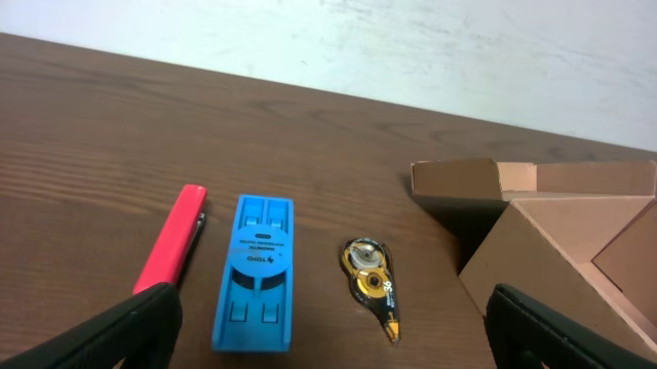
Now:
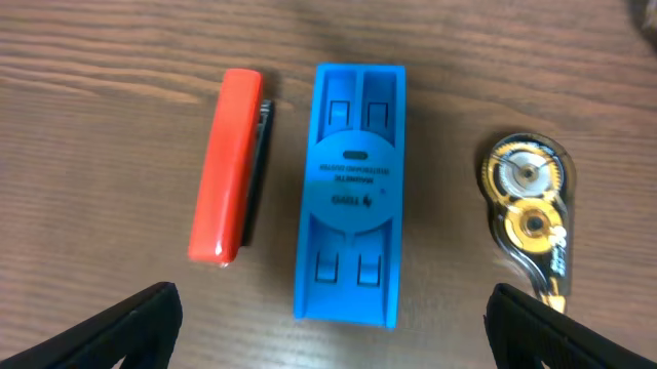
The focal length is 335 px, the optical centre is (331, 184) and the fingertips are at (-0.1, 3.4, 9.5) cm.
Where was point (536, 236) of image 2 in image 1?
[376, 287]
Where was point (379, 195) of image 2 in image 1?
[278, 256]
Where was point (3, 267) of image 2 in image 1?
out of view
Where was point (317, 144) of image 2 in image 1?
[238, 229]
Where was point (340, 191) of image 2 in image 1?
[253, 254]
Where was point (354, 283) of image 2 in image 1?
[259, 321]
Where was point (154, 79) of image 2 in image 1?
[115, 198]
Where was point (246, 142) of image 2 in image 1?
[191, 225]
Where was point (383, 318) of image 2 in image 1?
[280, 343]
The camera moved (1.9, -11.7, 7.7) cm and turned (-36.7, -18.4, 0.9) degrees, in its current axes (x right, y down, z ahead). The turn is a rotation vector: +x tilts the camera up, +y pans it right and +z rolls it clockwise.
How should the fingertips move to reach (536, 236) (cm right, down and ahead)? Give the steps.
Same point in image 1: (376, 287)
Lens distortion: small
With the camera's turn undone = (376, 287) rotated by (36.7, 18.4, -0.9) degrees = (500, 60)
Disparity in y = 60 - 236 = -176 px
Pixels from centre = 60 - 184 = -124 px
Depth = (focal length · move down - pixels from centre · move ahead) / disparity = (335 · (-11.7) - (-124) · 7.7) / (-176) = (-3919.5 - (-954.8)) / (-176) = -2964.7 / (-176) = 16.8 cm
Right of the camera = (x - centre x) · depth / focal length = (536 - 331) · 16.8 / 335 = 10.3 cm
Down from the camera = (y - centre y) · depth / focal length = (236 - 184) · 16.8 / 335 = 2.6 cm
From the fingertips = (right, down, depth) - fingertips = (10.3, 2.6, 16.8) - (-0.1, 3.4, 9.5) = (10.4, -0.8, 7.3) cm
Between the fingers? no
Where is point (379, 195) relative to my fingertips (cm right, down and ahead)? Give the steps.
Same point in image 1: (278, 256)
Lens distortion: small
With the camera's turn undone = (278, 256) rotated by (36.7, 18.4, -0.9) degrees = (390, 29)
Disparity in y = 29 - 195 = -166 px
Pixels from centre = 29 - 184 = -155 px
Depth = (focal length · move down - pixels from centre · move ahead) / disparity = (335 · (-11.7) - (-155) · 7.7) / (-166) = (-3919.5 - (-1193.5)) / (-166) = -2726 / (-166) = 16.4 cm
Right of the camera = (x - centre x) · depth / focal length = (379 - 331) · 16.4 / 335 = 2.3 cm
Down from the camera = (y - centre y) · depth / focal length = (195 - 184) · 16.4 / 335 = 0.5 cm
From the fingertips = (right, down, depth) - fingertips = (2.3, 0.5, 16.4) - (-0.1, 3.4, 9.5) = (2.4, -2.9, 6.9) cm
Between the fingers? no
